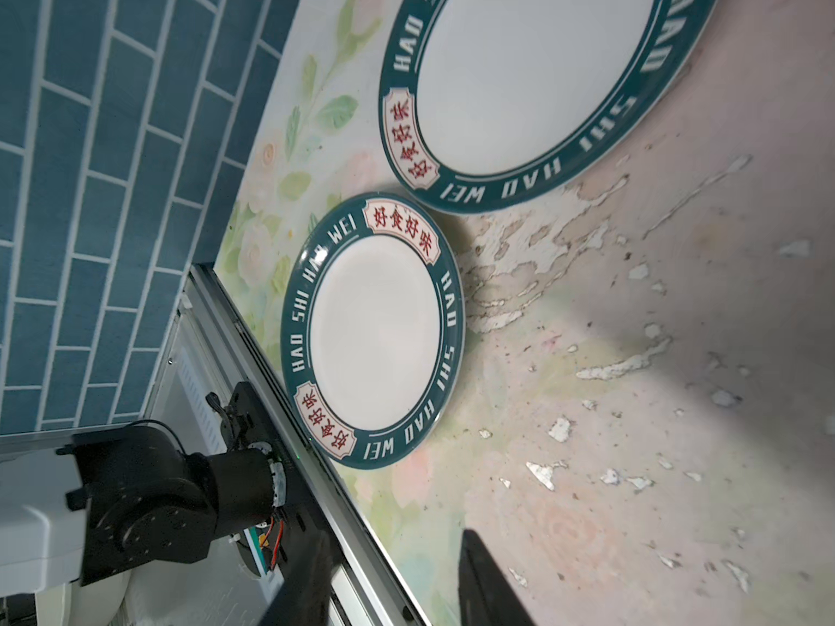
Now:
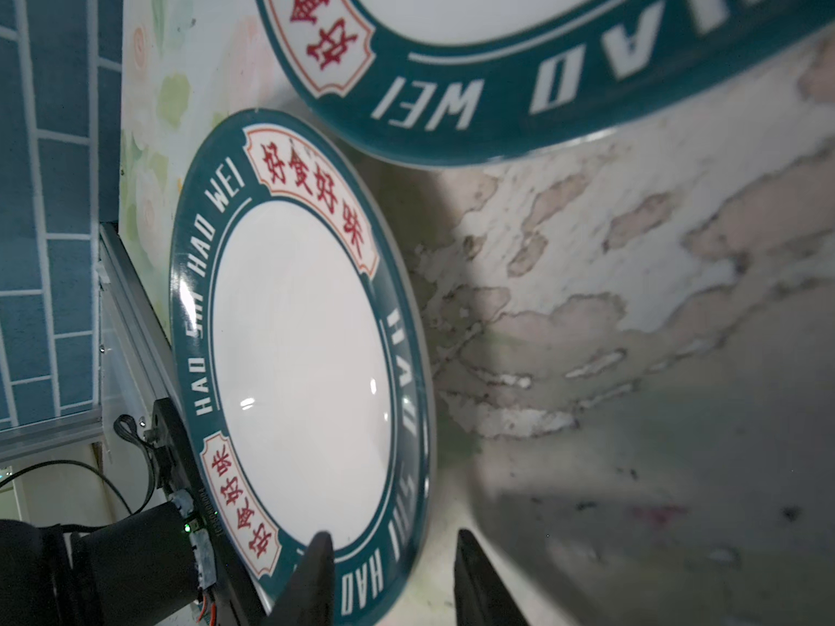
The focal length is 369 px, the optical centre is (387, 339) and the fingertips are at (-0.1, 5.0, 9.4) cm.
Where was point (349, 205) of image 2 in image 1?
[425, 232]
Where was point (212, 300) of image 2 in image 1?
[315, 296]
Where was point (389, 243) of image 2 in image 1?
[447, 245]
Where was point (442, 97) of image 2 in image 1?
[469, 192]
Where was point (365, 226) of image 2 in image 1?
[434, 240]
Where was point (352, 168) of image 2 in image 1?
[430, 216]
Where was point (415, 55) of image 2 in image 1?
[457, 176]
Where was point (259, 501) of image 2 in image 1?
[338, 418]
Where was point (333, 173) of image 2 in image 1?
[419, 218]
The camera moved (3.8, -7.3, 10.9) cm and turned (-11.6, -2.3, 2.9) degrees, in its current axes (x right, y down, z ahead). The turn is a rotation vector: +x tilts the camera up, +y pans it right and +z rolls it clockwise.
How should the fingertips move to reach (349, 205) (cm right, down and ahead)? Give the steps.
Same point in image 1: (425, 232)
Lens distortion: small
Corrected for the turn = (425, 232) rotated by (11.6, 2.3, -2.9) degrees = (436, 141)
Parallax in x = 436 − 349 = 87 px
Pixels from centre = 436 − 387 = 49 px
Depth = (focal length × move right − pixels from centre × move ahead) / parallax = (369 × 3.8 − 49 × 10.9) / 87 = (1402.2 − 534.1) / 87 = 868.1 / 87 = 10.0 cm
Right of the camera ≈ -1.0 cm
Down from the camera ≈ -3.4 cm
From the fingertips = (right, down, depth) − fingertips = (-1.0, -3.4, 10.0) − (-0.1, 5.0, 9.4) = (-0.9, -8.4, 0.6) cm
Would closing now pinch that exact spot? no
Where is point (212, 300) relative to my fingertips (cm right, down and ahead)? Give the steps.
Same point in image 1: (315, 296)
Lens distortion: small
Corrected for the turn = (315, 296) rotated by (11.6, 2.3, -2.9) degrees = (323, 222)
Parallax in x = 323 − 212 = 111 px
Pixels from centre = 323 − 387 = -64 px
Depth = (focal length × move right − pixels from centre × move ahead) / parallax = (369 × 3.8 − (-64) × 10.9) / 111 = (1402.2 − (-697.6)) / 111 = 2099.8 / 111 = 18.9 cm
Right of the camera = (x − centre x) × depth / focal length = (212 − 387) × 18.9 / 369 = -9.0 cm
Down from the camera = (y − centre y) × depth / focal length = (300 − 339) × 18.9 / 369 = -2.0 cm
From the fingertips = (right, down, depth) − fingertips = (-9.0, -2.0, 18.9) − (-0.1, 5.0, 9.4) = (-8.9, -7.0, 9.5) cm
Would closing now pinch that exact spot? no
